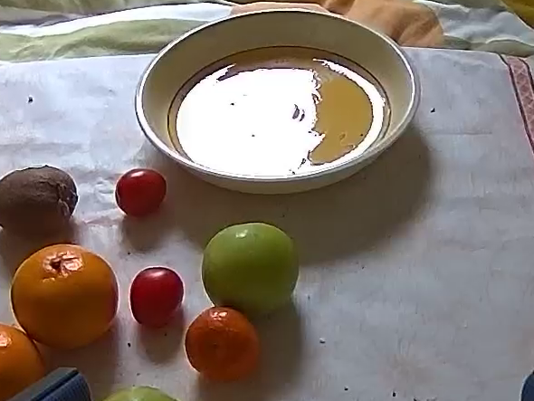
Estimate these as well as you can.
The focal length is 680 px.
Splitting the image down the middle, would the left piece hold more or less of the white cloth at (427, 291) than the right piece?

Less.

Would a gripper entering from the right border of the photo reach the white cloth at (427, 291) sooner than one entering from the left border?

Yes.

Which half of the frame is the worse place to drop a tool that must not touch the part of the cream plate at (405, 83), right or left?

Right.

